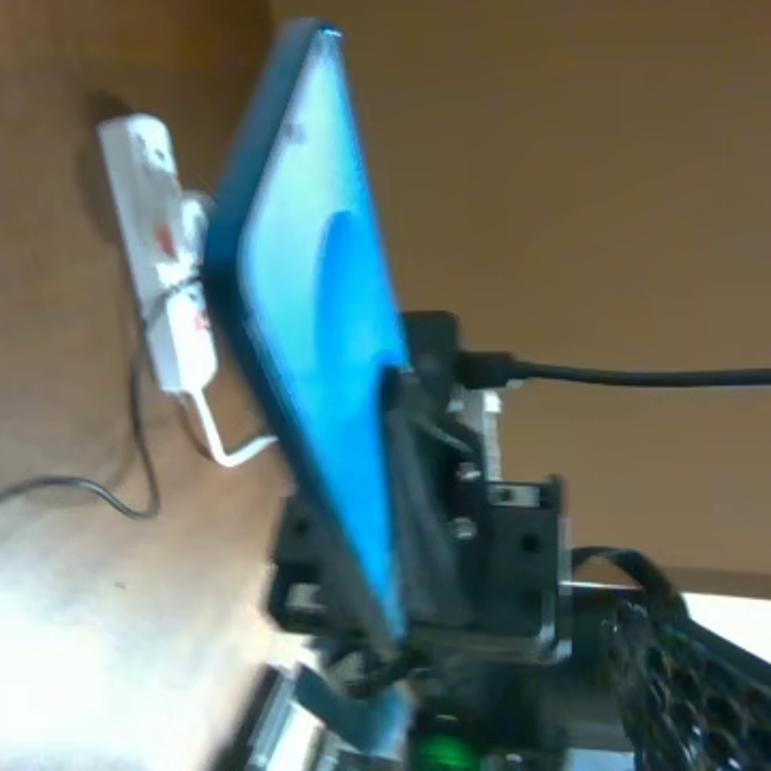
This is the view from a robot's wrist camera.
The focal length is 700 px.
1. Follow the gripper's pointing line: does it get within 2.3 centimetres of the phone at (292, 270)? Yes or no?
No.
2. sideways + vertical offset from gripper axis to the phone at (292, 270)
0.1 centimetres to the left; 3.7 centimetres up.
